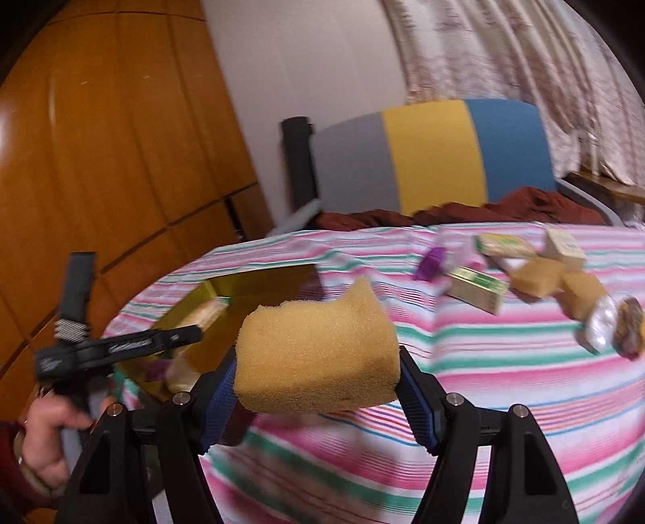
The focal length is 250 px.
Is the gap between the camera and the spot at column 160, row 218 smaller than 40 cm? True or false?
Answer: false
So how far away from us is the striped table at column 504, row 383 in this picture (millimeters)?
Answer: 160
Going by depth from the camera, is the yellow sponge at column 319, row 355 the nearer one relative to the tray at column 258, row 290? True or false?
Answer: true
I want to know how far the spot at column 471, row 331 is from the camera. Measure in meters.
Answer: 0.227
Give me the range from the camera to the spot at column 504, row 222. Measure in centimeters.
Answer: 41.7
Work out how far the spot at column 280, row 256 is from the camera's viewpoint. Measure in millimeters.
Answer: 592
